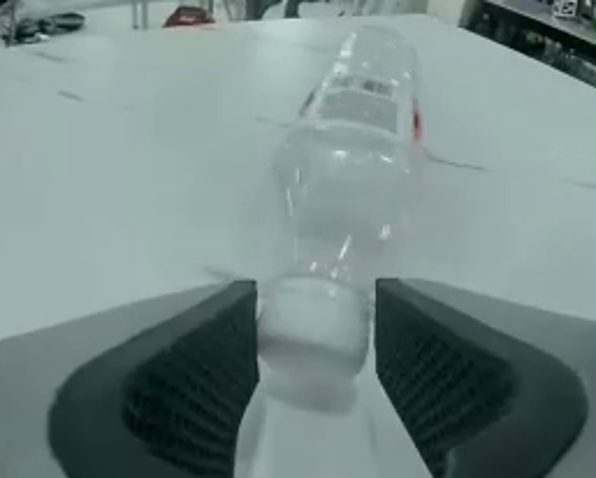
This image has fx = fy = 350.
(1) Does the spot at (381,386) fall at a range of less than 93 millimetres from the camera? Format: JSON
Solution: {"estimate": false}
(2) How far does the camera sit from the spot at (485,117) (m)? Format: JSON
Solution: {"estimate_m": 0.274}
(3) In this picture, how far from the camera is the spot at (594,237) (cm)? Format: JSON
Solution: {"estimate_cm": 18.3}
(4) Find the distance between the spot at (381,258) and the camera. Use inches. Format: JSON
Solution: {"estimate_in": 6.5}
